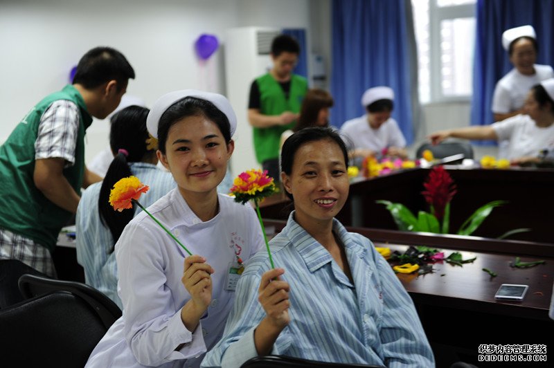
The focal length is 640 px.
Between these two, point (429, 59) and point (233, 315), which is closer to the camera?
point (233, 315)

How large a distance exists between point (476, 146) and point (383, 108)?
6.25ft

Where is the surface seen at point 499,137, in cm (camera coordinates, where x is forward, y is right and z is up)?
(477, 167, 35)

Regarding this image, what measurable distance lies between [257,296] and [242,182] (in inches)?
10.4

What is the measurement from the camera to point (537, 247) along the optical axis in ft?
7.19

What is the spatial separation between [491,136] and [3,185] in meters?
3.57

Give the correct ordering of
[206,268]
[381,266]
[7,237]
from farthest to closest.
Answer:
[7,237] > [381,266] > [206,268]

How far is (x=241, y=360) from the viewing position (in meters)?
1.34

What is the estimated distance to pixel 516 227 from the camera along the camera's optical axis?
3.93 metres

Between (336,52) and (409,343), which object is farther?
(336,52)

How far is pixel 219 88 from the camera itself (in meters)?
6.88

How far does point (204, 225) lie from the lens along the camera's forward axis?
5.27 feet

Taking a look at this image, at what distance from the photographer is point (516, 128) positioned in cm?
466

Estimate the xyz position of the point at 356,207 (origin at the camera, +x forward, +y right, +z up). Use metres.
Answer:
(3.75, 0.47, -0.14)

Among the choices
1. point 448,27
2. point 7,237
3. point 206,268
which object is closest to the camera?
point 206,268

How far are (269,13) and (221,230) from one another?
223 inches

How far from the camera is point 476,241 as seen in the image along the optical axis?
91.2 inches

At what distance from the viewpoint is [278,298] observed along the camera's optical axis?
127cm

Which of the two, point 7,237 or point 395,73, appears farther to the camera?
point 395,73

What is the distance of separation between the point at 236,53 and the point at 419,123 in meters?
2.13

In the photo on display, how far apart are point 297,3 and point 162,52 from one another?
1889 mm

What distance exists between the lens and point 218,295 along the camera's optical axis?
1588 mm

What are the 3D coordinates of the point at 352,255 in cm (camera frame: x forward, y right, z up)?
(160, 19, -18)
